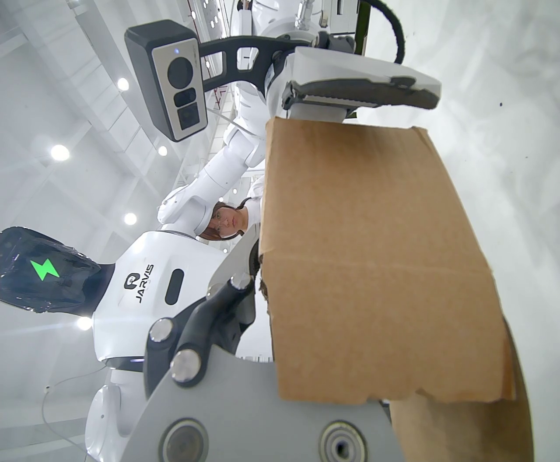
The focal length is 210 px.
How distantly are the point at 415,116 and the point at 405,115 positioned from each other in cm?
3.3

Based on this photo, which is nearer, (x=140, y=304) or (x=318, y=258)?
(x=318, y=258)

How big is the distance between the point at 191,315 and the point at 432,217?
88 millimetres

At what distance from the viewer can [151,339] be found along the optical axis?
66 mm

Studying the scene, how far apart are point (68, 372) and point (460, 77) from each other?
528.4 cm

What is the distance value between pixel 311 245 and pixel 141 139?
5.41 meters

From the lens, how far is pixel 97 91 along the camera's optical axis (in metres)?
3.41

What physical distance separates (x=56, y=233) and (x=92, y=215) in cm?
61.8

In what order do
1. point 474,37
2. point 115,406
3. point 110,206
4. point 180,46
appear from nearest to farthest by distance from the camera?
point 180,46, point 474,37, point 115,406, point 110,206

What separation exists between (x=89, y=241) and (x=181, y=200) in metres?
4.49

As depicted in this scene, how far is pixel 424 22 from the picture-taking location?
24.9cm

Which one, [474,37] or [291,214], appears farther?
[474,37]

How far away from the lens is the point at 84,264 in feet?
1.47

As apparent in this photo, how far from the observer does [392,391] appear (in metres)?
0.05

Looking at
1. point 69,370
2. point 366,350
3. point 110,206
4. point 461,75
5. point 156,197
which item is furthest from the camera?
point 156,197

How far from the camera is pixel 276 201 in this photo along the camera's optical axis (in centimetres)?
7.2

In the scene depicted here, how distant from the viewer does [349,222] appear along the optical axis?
6.7 cm

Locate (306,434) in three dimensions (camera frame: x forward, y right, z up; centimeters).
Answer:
(4.3, 0.7, -4.9)

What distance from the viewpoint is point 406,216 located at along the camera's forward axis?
0.07 meters

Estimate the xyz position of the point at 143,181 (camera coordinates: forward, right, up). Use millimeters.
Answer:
(4398, -2902, 783)

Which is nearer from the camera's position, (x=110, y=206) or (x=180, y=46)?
(x=180, y=46)

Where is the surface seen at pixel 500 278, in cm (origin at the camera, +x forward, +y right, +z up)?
(18.6, 22.1, -6.1)

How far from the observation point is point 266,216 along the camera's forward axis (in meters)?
0.07
